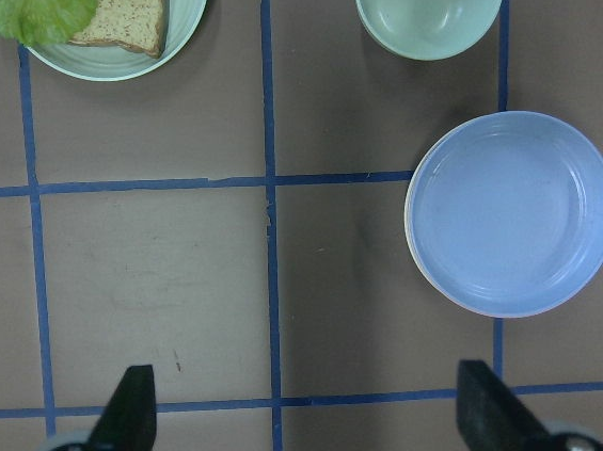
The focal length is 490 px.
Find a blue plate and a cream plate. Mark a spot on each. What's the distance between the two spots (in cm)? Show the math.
Blue plate: pixel (504, 210), depth ≈ 51.0 cm
Cream plate: pixel (108, 62), depth ≈ 48.2 cm
Gap across the image ≈ 42.4 cm
Depth gap = 51.0 − 48.2 = 2.8 cm
Total distance = √(gap across the image² + depth gap²) = √(42.4² + 2.8²) = 42.5 cm
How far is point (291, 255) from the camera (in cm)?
51.7
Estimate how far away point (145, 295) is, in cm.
51.6
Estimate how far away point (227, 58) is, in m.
0.497
